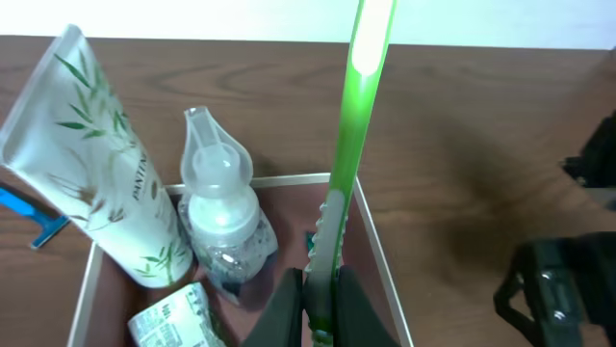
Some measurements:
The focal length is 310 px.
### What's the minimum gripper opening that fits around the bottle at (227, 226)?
I'd say 5 centimeters.

